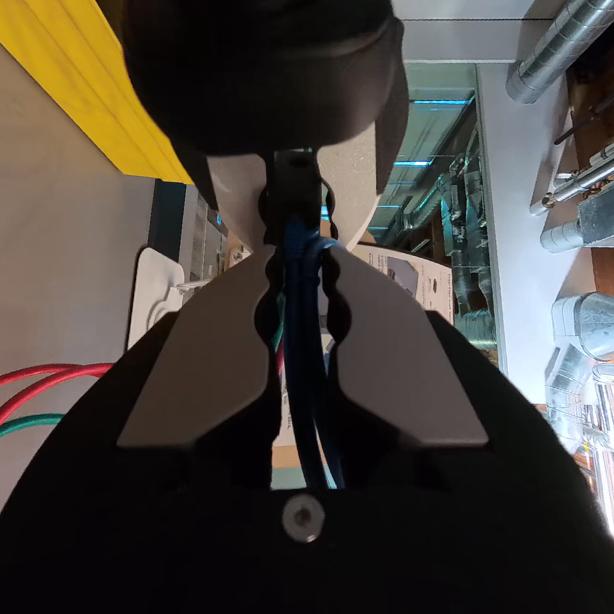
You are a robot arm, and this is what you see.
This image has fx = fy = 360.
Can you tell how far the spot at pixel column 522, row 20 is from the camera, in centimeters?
285.2 centimeters
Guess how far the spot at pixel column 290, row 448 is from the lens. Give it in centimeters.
48.7 centimeters
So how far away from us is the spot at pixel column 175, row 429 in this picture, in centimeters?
6.9 centimeters
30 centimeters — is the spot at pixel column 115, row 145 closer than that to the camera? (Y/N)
N
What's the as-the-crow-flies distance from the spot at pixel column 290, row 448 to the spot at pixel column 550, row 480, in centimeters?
45.6 centimeters
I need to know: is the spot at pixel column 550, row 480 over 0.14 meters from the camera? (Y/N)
N
